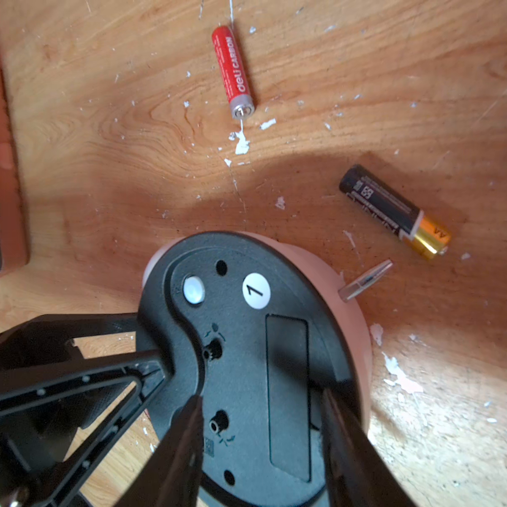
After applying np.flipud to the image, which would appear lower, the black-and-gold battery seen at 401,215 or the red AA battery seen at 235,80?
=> The red AA battery
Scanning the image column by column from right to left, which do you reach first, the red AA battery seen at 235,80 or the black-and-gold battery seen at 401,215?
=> The black-and-gold battery
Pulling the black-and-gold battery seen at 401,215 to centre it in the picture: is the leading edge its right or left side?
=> Left
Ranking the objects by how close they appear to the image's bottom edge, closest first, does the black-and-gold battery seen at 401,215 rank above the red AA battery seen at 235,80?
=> Yes
